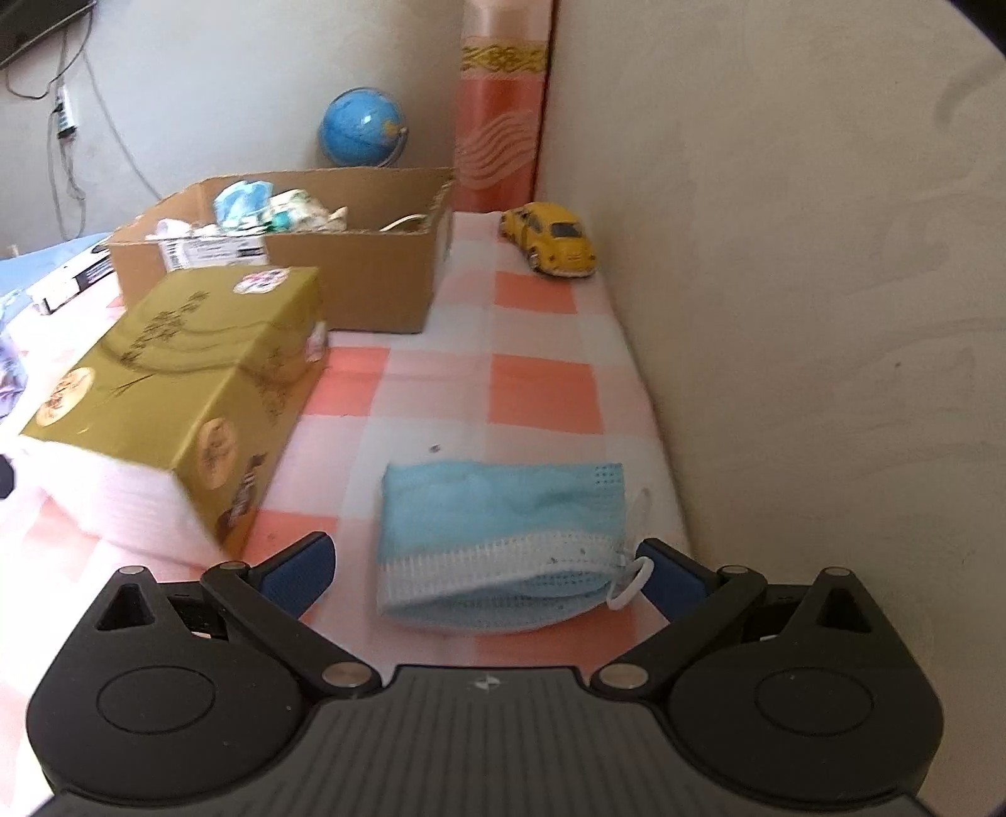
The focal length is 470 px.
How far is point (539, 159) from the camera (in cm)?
74.1
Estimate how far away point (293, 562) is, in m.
0.103
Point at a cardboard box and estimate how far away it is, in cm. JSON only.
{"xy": [353, 277], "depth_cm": 23.7}
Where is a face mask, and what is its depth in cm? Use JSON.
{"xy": [503, 541], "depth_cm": 13.6}
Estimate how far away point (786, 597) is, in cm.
7.5
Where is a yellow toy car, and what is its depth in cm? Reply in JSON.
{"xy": [557, 242], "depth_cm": 32.5}
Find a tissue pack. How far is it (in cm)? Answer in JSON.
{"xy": [183, 390], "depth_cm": 13.2}
